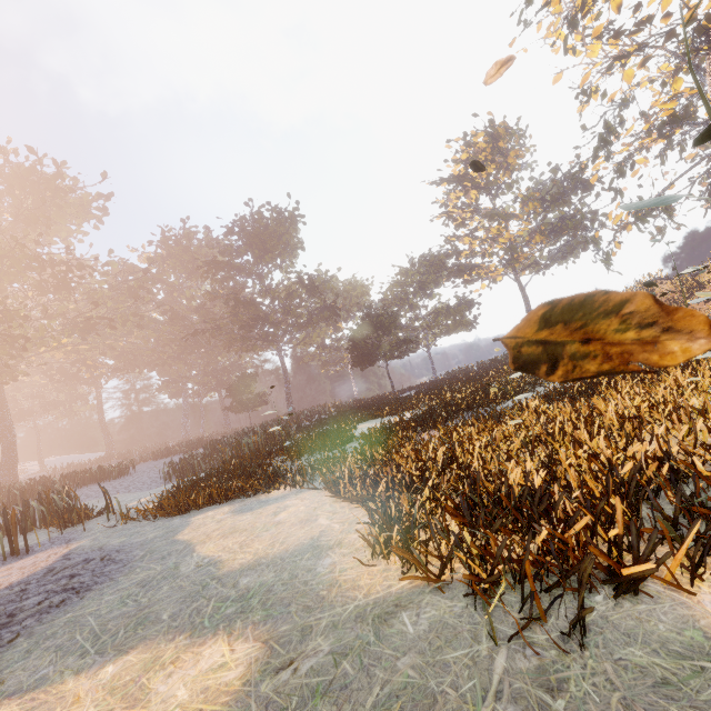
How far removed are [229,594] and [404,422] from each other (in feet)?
26.3

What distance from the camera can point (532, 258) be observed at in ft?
190

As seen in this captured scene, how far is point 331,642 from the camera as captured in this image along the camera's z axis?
2.47 metres

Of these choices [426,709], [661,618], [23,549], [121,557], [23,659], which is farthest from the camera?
[23,549]

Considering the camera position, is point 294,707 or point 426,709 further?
point 294,707

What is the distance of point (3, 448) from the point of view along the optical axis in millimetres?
34062

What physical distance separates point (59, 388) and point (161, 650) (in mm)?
70024

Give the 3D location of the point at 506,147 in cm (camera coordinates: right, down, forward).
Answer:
(2005, -2774, 4734)

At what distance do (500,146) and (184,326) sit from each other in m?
50.5

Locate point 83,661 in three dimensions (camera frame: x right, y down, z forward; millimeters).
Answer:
(-2355, 2653, 3082)

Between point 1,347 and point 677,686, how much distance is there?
39289 millimetres

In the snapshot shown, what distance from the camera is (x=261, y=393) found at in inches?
1906

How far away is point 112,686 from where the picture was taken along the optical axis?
265 cm

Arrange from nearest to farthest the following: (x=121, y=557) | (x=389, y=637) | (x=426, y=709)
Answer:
(x=426, y=709) < (x=389, y=637) < (x=121, y=557)

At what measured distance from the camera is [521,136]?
46875 mm

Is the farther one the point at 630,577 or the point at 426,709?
the point at 630,577

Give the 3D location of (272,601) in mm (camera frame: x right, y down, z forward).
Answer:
(-750, 2229, 3221)

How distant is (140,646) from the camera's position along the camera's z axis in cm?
308

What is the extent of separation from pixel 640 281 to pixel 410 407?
29.7m

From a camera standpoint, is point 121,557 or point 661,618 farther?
point 121,557

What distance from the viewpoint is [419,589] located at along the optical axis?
2.81 meters

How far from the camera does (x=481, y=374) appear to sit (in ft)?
76.0

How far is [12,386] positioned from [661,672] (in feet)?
226
